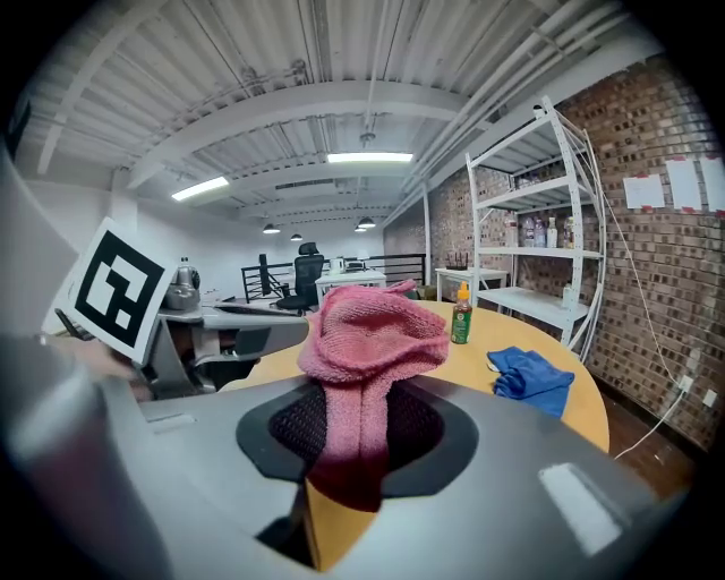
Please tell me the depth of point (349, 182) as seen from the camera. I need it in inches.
That's 152.2 inches.

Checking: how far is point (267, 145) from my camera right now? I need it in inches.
It's 85.6 inches away.

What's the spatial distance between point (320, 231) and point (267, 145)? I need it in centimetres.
The distance is about 312.2 centimetres.

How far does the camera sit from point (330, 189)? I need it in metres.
It's 3.761 metres away.

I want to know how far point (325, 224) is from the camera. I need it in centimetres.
Looks like 519.7 centimetres.

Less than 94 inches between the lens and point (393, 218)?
no

